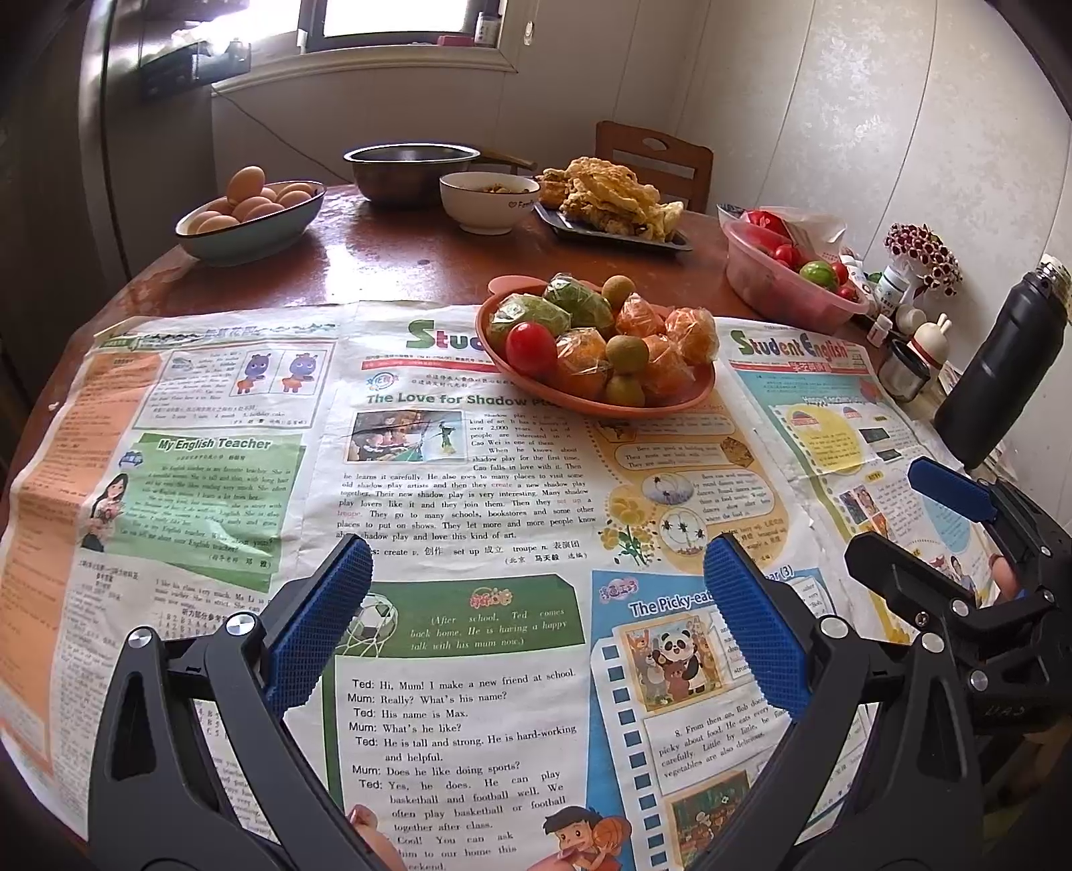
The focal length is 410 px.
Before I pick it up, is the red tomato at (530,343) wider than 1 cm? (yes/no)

yes

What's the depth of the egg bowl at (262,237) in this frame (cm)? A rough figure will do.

~31 cm

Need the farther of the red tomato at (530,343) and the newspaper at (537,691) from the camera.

the red tomato

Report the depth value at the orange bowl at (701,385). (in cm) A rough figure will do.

~24 cm

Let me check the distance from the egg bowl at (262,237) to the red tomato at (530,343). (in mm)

~318 mm

